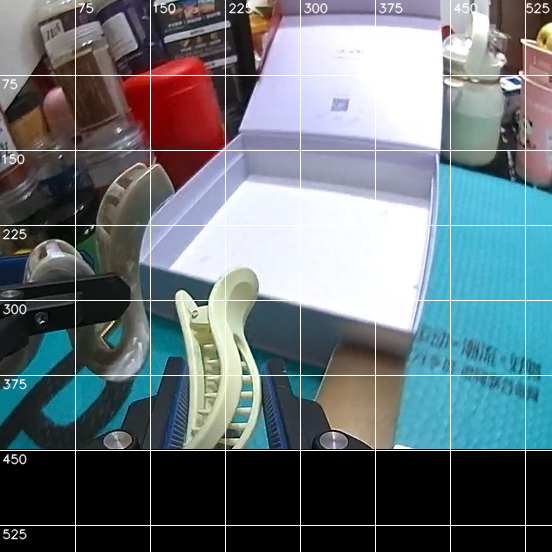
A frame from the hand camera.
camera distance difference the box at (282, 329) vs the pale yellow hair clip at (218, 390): 130 mm.
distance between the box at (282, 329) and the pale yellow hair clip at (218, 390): 133 mm.
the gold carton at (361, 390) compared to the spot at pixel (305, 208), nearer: The gold carton at (361, 390).
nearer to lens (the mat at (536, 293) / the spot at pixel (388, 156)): The mat at (536, 293).
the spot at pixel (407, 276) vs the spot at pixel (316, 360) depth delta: 57 mm.
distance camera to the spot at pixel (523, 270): 283 mm.
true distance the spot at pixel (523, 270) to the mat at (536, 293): 27 mm.
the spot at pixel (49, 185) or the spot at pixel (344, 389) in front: The spot at pixel (344, 389).
